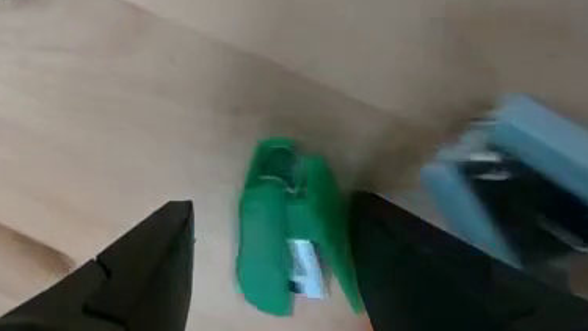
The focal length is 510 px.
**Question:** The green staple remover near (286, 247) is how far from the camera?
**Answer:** ~105 mm

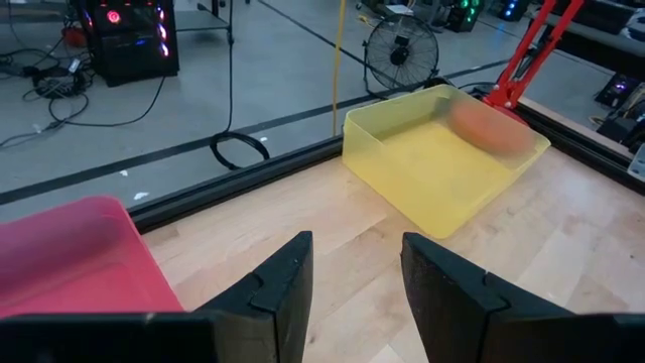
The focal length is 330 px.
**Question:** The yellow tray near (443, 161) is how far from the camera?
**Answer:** ~488 mm

